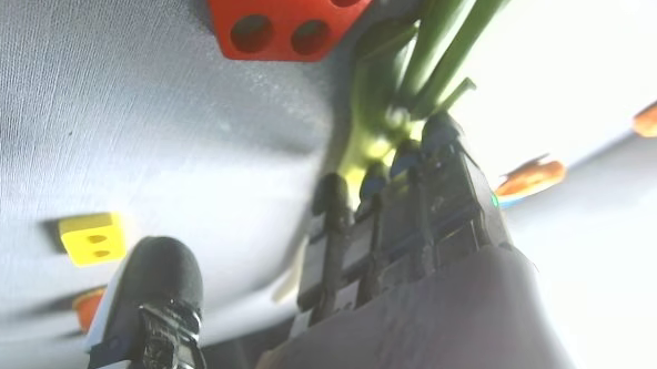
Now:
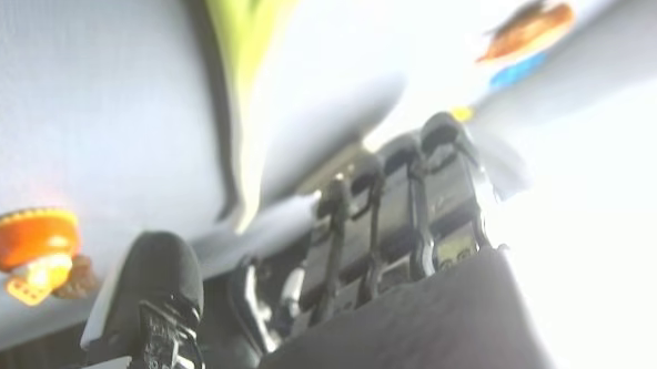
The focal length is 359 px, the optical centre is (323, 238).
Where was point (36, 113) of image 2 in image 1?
[189, 219]
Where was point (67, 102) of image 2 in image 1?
[213, 213]
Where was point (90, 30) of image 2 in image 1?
[260, 175]
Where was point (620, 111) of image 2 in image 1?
[596, 239]
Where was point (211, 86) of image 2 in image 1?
[307, 206]
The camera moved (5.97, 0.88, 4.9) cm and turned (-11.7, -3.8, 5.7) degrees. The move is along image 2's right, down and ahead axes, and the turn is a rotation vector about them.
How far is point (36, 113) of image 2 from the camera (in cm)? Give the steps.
In image 1: (189, 219)
Lens distortion: small
Without the rotation = (189, 219) rotated by (11.7, 3.8, -5.7) degrees = (207, 158)
Disparity in x = 207 - 36 = 171 px
Pixels from centre = 207 - 323 = -116 px
Depth = (focal length · move right - pixels from centre · move ahead) / disparity = (359 · 5.97 - (-116) · 4.9) / 171 = (2143.23 - (-568.4)) / 171 = 2711.63 / 171 = 15.9 cm
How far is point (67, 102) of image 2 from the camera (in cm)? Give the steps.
In image 1: (213, 213)
Lens distortion: small
Without the rotation = (213, 213) rotated by (11.7, 3.8, -5.7) degrees = (230, 149)
Disparity in x = 230 - 67 = 163 px
Pixels from centre = 230 - 323 = -93 px
Depth = (focal length · move right - pixels from centre · move ahead) / disparity = (359 · 5.97 - (-93) · 4.9) / 163 = (2143.23 - (-455.7)) / 163 = 2598.93 / 163 = 15.9 cm
